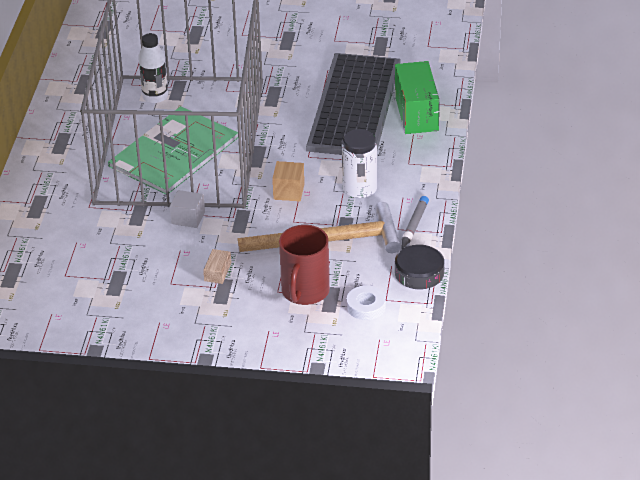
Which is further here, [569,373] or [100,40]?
[569,373]

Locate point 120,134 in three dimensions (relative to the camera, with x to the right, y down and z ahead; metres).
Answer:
(-0.374, -0.198, 3.780)

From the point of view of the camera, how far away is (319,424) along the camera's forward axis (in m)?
3.10

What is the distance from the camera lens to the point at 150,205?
3.61 m

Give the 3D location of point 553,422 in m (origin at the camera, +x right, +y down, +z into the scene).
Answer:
(0.467, 0.365, 4.028)

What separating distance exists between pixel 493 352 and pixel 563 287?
0.26 m

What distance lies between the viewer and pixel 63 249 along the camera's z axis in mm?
3534

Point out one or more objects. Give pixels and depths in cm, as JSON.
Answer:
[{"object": "hammer", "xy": [338, 233], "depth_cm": 351.8}, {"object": "keyboard", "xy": [352, 100], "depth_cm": 381.5}]

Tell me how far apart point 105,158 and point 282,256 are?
1.687 feet

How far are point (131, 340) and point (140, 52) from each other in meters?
0.69

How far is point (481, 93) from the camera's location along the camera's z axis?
486.2 cm

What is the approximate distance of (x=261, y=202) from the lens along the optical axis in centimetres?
361.9

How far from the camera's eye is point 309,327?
3.37 m

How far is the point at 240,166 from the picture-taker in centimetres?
354.4

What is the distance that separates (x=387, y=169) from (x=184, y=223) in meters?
0.39

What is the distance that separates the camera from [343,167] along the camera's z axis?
11.788 ft

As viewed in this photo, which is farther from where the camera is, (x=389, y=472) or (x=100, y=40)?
(x=100, y=40)

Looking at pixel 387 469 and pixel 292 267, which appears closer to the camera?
pixel 387 469
